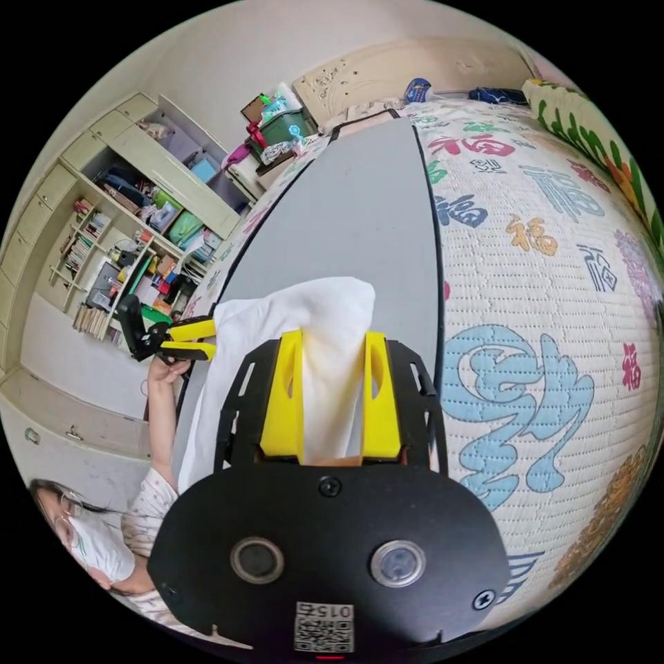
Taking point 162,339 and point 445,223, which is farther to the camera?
point 162,339

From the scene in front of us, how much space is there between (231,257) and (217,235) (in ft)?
13.056

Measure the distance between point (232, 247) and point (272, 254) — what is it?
77.6cm

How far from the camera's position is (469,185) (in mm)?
365

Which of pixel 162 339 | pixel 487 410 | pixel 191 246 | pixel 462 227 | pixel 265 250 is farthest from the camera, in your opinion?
pixel 191 246

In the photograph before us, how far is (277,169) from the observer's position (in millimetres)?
2416

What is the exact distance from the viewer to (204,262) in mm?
3824

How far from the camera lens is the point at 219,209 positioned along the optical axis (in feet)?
11.958

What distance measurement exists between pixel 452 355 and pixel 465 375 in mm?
37

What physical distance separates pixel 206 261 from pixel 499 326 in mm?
5086

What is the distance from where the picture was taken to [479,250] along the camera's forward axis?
301 mm

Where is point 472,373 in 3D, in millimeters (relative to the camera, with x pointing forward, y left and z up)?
(246, -217, -56)

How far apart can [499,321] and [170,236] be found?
5107 mm

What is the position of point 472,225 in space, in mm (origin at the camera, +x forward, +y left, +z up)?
(326, -321, 251)

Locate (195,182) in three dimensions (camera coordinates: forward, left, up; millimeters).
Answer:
(2920, 3035, 3480)

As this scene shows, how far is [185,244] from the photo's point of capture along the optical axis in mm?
3329

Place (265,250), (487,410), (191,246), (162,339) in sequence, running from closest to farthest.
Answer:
(487,410)
(162,339)
(265,250)
(191,246)

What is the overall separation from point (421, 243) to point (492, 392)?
12.43 inches

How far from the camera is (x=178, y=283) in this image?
11.384 feet

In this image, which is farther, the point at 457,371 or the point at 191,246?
the point at 191,246

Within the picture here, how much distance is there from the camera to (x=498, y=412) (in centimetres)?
20.4

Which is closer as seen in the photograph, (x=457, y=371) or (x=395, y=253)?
(x=457, y=371)

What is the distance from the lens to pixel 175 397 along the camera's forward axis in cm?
65.5
